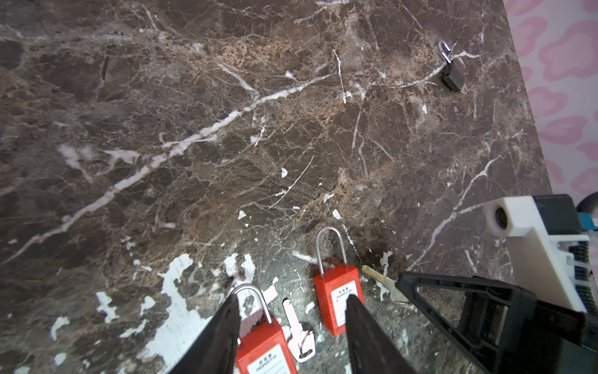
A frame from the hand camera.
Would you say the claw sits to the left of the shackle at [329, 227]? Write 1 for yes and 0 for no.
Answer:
1
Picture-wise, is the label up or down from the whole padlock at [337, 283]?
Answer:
down
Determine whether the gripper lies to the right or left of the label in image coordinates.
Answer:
right
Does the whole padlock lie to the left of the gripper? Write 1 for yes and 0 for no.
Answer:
0
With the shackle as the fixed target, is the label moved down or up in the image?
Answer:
up
